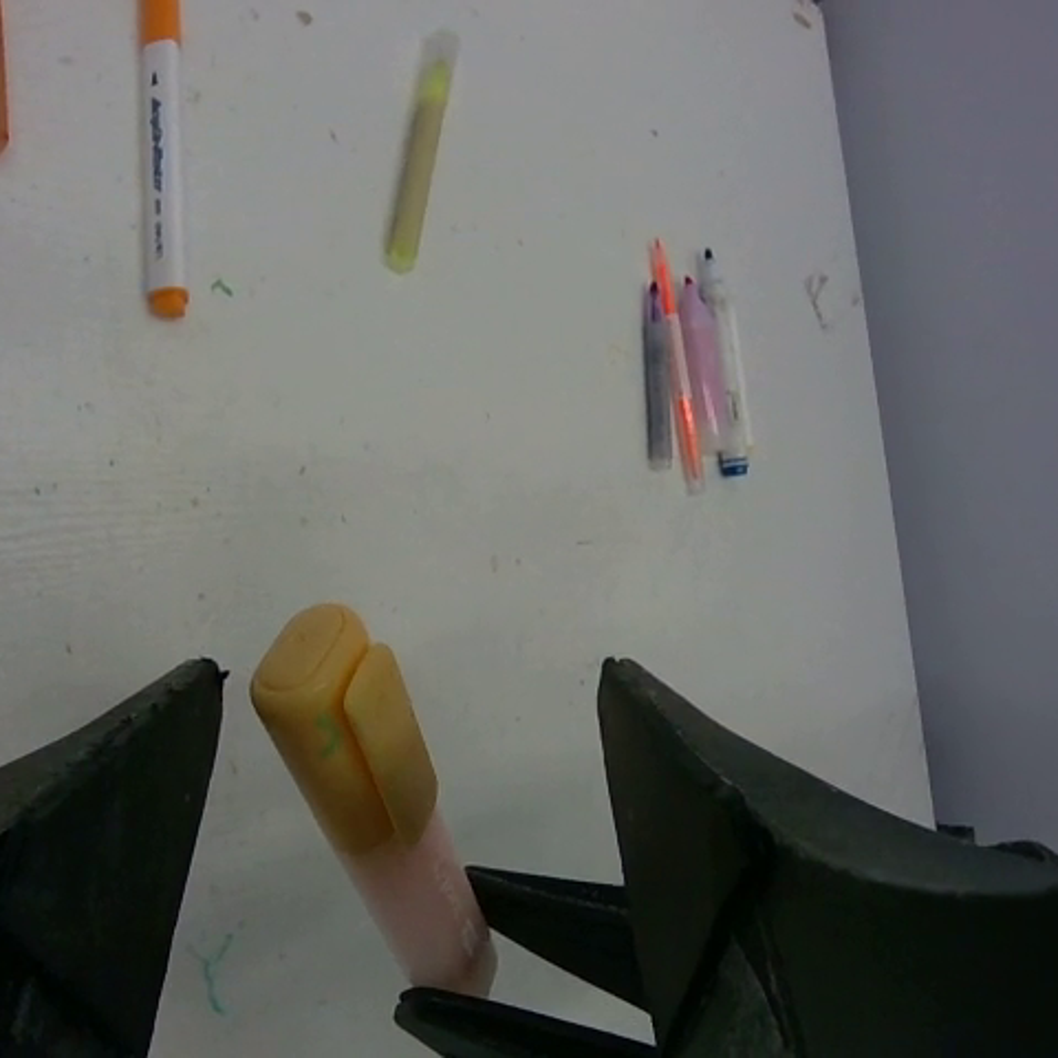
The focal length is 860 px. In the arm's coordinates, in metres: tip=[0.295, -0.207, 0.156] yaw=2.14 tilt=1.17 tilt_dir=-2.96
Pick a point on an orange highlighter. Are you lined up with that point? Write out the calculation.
Orange highlighter: pixel (329, 693)
Where the gripper would land if lowered straight down: (108, 683)
Offset right in the picture ≈ -0.021 m, after correcting for the viewing angle (in raw pixels, the point is right of the landing spot)
Offset up in the picture ≈ -0.003 m
Picture right, in the arm's axes = (cos(yaw), sin(yaw)) = (cos(2.14), sin(2.14)) = (-0.539, 0.842)
Picture up, in the arm's axes = (-sin(yaw), cos(yaw)) = (-0.842, -0.539)
Move = offset right · picture right + offset up · picture up = -0.021 · (-0.539, 0.842) + (-0.003) · (-0.842, -0.539) = (0.014, -0.016) m
Goal = tip + move = (0.295, -0.207) + (0.014, -0.016) = (0.309, -0.223) m
Distance to move = √(0.014² + (-0.016)²) = 0.021 m
Lined up (within 0.02 m)? 0.021 ≥ 0.02, so no
